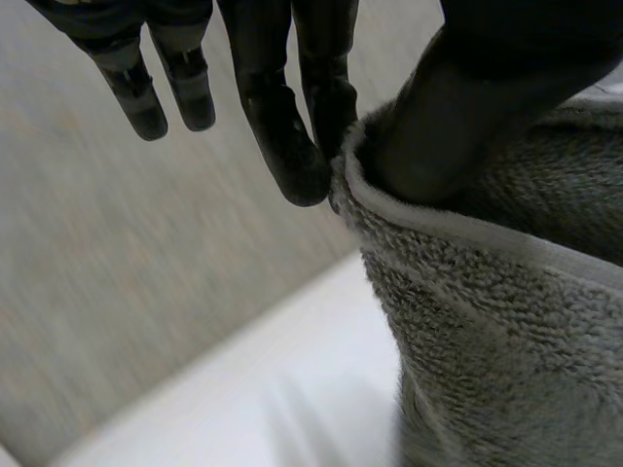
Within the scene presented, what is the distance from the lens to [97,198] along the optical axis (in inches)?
21.91

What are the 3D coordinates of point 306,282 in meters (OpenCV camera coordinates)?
(-0.011, 0.079, 0.660)

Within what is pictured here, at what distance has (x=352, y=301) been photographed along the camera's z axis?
1.802ft

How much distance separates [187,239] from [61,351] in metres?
0.242

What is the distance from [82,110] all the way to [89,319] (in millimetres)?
306

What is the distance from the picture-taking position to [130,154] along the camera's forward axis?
0.565 metres

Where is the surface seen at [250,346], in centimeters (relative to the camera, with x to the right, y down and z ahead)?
(-9.3, 16.5, 57.3)

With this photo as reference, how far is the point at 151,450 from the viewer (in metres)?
0.451

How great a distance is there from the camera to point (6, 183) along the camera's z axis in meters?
0.522

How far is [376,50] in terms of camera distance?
66.8cm

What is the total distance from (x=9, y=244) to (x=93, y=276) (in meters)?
0.116

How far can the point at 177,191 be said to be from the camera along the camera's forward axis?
1.929 ft

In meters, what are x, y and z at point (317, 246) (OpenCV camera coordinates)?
(0.009, 0.017, 0.661)

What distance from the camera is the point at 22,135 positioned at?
0.524m

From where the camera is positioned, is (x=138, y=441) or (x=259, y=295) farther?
(x=259, y=295)

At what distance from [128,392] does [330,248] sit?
39.4 centimetres

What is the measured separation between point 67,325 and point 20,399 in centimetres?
12.1

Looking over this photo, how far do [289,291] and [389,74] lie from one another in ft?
1.387

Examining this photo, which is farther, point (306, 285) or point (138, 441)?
point (306, 285)

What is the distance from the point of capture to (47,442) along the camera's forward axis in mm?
559
